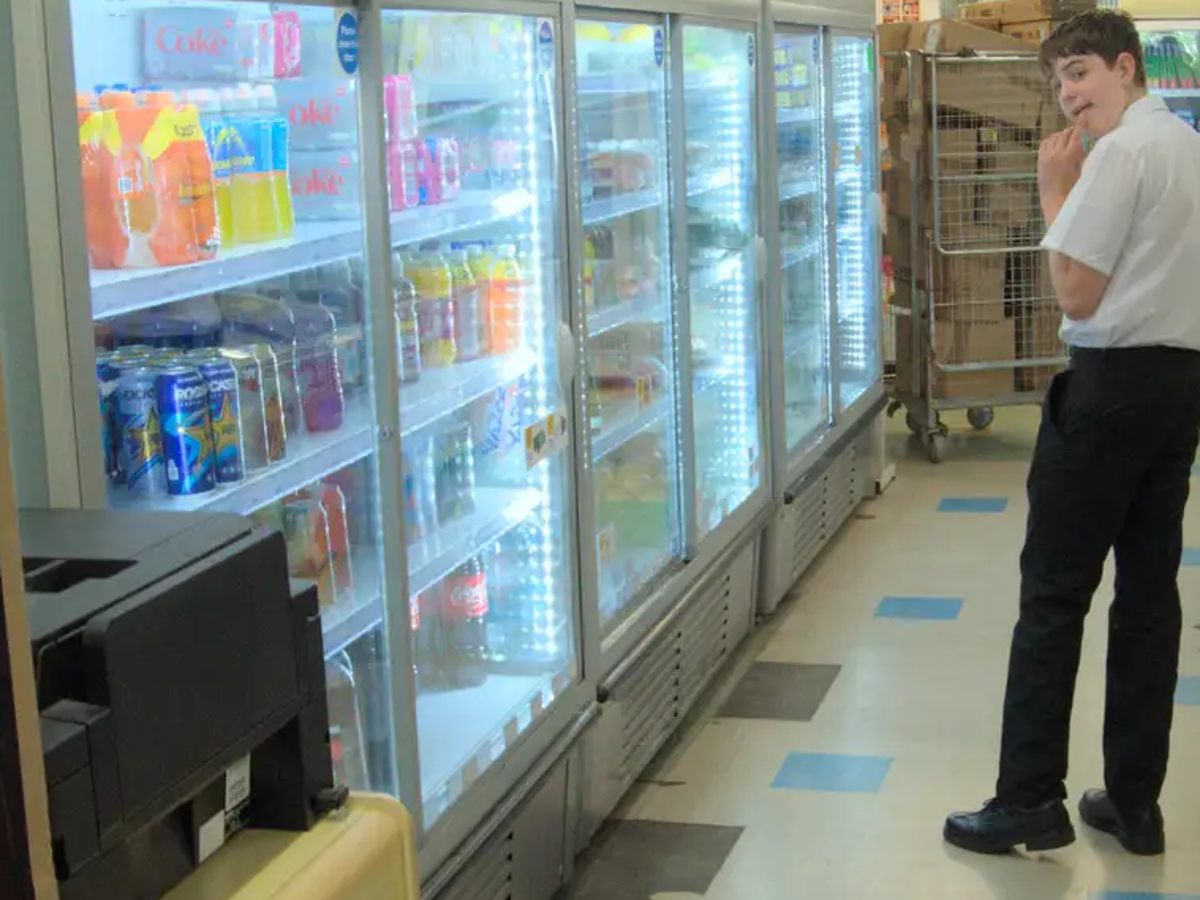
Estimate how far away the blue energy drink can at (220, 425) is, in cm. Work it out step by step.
Edge pixels: (215, 349), (230, 485)
Physical size ≈ 20.3 cm
Apparent size = √((230 − 215)² + (485 − 349)²) = 137 px
Focal length ≈ 1970 px
Distance from the camera = focal length × physical size / apparent size = 1970 × 20.3 / 137 = 291.9 cm
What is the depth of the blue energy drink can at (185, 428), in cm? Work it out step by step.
Edge pixels: (179, 361), (192, 494)
Physical size ≈ 19.0 cm
Apparent size = √((192 − 179)² + (494 − 361)²) = 134 px
Distance from the camera = focal length × physical size / apparent size = 1970 × 19.0 / 134 = 279.3 cm
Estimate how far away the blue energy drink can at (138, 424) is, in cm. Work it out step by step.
Edge pixels: (133, 366), (142, 500)
Physical size ≈ 18.6 cm
Apparent size = √((142 − 133)² + (500 − 366)²) = 134 px
Distance from the camera = focal length × physical size / apparent size = 1970 × 18.6 / 134 = 273.4 cm
